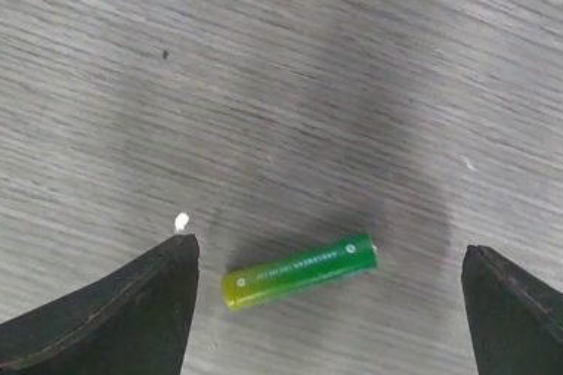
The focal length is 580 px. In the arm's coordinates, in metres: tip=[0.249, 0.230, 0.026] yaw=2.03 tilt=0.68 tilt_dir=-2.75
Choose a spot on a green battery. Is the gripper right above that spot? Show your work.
Green battery: at (250, 287)
Spot straight below the gripper: (327, 246)
Gap right in the picture ~ -0.021 m
Gap up in the picture ~ -0.011 m
Picture right, in the arm's axes = (cos(yaw), sin(yaw)) = (cos(2.03), sin(2.03)) = (-0.443, 0.896)
Picture up, in the arm's axes = (-sin(yaw), cos(yaw)) = (-0.896, -0.443)
Move = gap right * picture right + gap up * picture up = -0.021 * (-0.443, 0.896) + (-0.011) * (-0.896, -0.443) = (0.019, -0.014) m
Goal = tip + move = (0.249, 0.230) + (0.019, -0.014) = (0.268, 0.216) m
Distance to move = sqrt(0.019**2 + (-0.014)**2) = 0.024 m
Lined up (within 0.02 m)? 0.024 >= 0.02, so no
